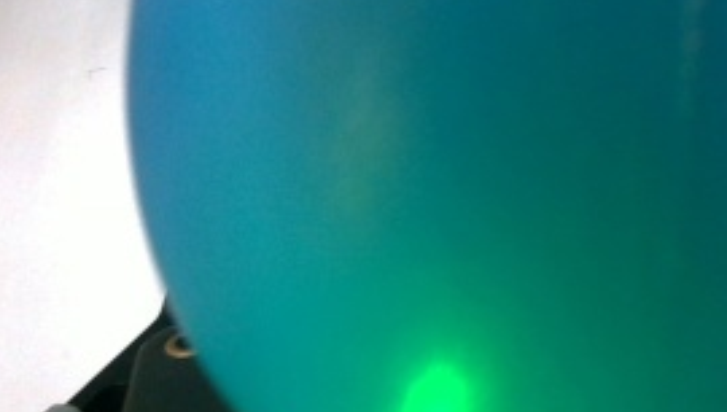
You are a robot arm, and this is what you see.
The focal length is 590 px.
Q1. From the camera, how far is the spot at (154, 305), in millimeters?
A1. 203 millimeters

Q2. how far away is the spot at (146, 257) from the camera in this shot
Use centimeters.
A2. 21.3 centimeters

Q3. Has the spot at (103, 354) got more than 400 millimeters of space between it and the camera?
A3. no

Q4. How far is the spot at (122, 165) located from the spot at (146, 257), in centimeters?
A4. 4.4 centimeters

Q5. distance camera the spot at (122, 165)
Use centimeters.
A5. 23.6 centimeters

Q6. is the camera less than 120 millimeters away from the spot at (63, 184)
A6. no

